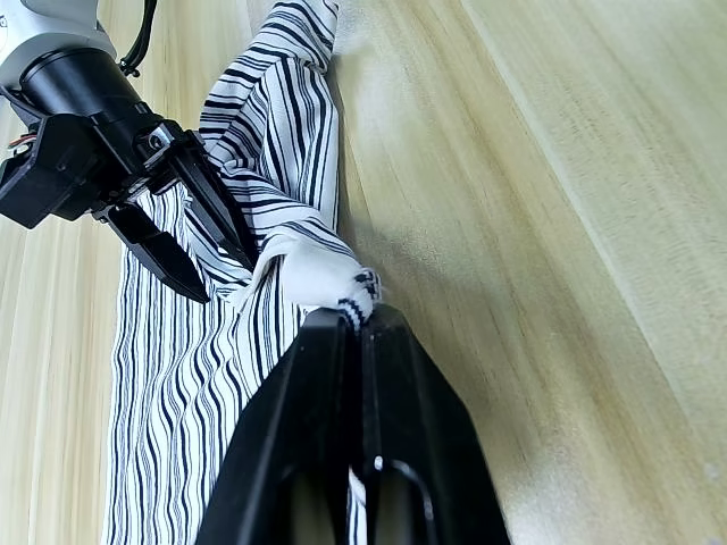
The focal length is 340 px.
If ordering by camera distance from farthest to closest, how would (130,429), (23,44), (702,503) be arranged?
(130,429)
(23,44)
(702,503)

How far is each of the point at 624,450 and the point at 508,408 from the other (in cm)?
3.7

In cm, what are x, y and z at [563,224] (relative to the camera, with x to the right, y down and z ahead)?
(7.9, -2.7, 13.8)

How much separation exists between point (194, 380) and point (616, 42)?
286 mm

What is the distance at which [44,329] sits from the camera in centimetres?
40.6

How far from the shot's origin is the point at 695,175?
4.71 inches

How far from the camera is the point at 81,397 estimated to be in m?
0.324

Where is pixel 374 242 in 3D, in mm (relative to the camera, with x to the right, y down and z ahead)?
(4, -27, 185)

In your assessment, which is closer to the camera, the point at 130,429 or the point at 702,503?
the point at 702,503

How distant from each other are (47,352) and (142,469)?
25.3 cm

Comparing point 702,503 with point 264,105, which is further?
point 264,105

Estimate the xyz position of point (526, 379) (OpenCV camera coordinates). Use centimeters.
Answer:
(6.2, 3.4, 13.2)

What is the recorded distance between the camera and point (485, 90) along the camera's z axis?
6.71 inches

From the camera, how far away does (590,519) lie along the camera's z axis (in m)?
0.114

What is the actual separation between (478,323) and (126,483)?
28.4 centimetres

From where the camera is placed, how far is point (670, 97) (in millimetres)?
129

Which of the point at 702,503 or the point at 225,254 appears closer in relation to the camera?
the point at 702,503

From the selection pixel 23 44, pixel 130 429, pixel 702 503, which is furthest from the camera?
pixel 130 429

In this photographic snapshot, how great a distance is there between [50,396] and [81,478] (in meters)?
0.119

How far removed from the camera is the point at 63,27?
0.171 meters

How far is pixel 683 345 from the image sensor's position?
11.1cm

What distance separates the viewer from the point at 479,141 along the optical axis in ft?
0.544
